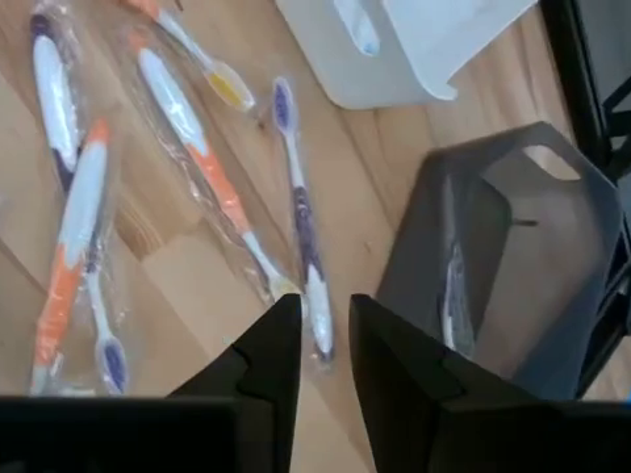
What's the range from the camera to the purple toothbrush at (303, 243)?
27.3 cm
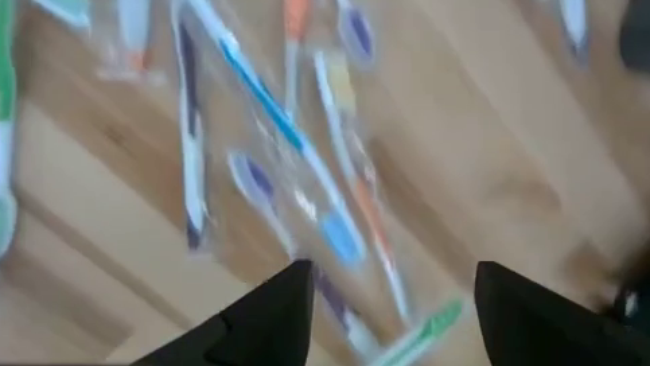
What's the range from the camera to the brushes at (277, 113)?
23.2 cm
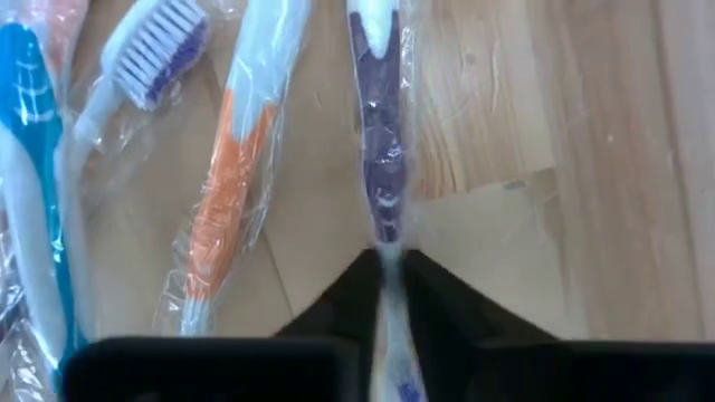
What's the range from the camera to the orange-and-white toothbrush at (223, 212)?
8.6 cm
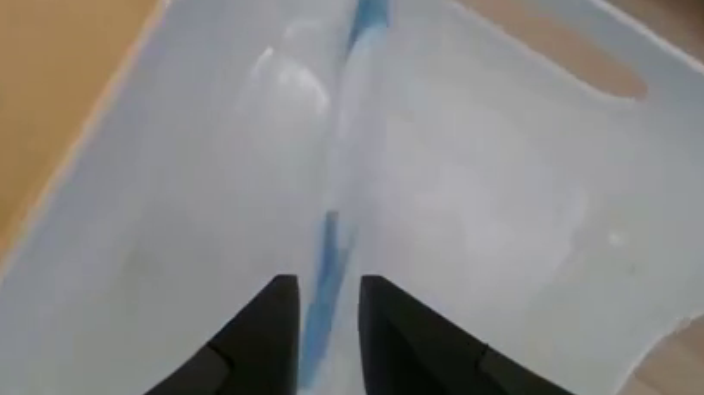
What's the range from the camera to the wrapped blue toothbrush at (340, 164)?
18.4 cm
